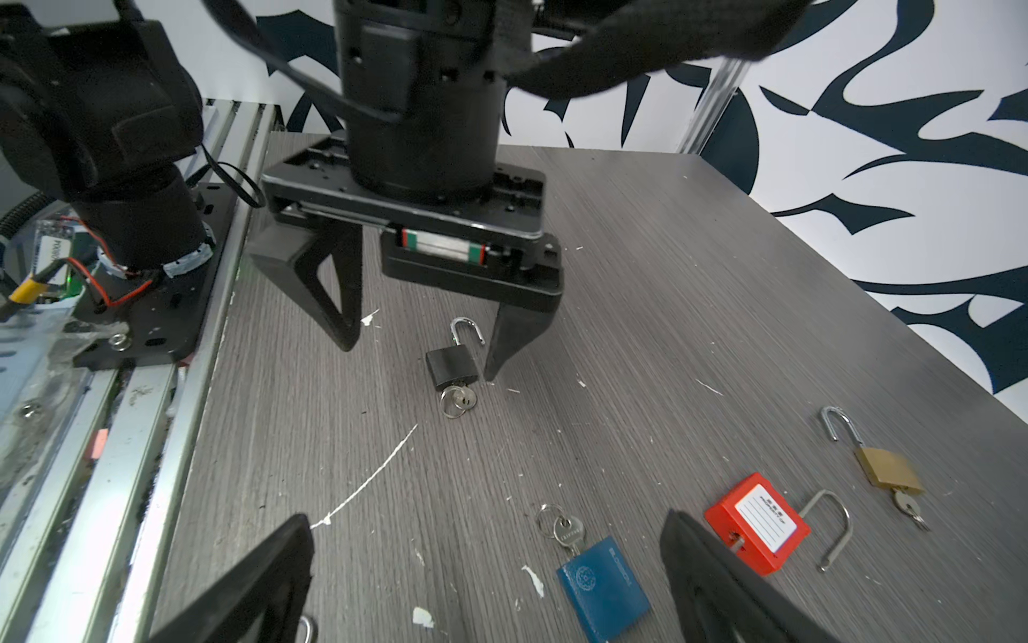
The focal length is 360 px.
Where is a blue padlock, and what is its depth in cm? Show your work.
Location: (603, 590)
Edge pixels: (575, 608), (633, 574)
Size in pixels = √((633 - 575)² + (608 - 574)²) = 67 px
True size ≈ 3.6 cm
Depth = focal length × true size / size in pixels = 360 × 3.6 / 67 = 19.3 cm
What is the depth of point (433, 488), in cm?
21.9
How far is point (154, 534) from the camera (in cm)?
18.1
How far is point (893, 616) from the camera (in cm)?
21.9
